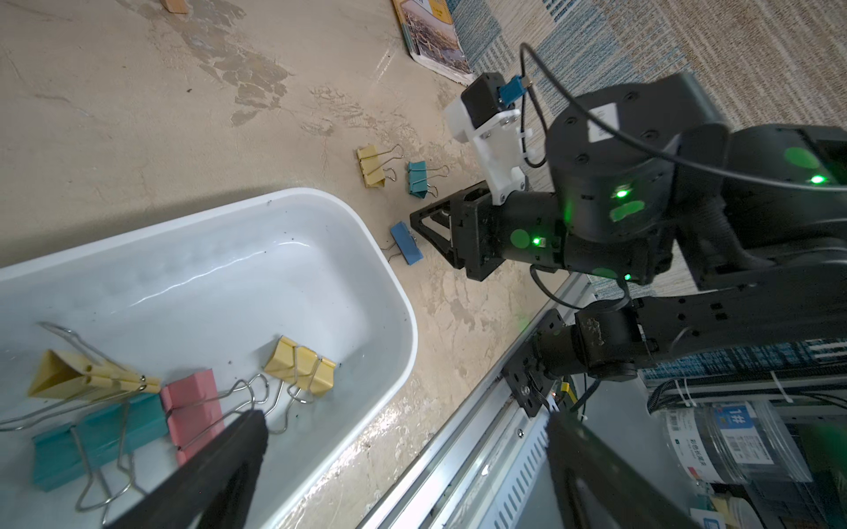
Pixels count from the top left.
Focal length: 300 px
> To line the pink clip near <189, 419> up horizontally with the yellow clip near <319, 384> in the image, which way should it not slide, right or left?
left
> Starting at the yellow clip near <319, 384> in the picture, which horizontal direction leads away from the pink clip near <189, 419>, left or right?
right
> Would cropping away the left half of the photo leave the part of the white storage box near <186, 294> in it?
no
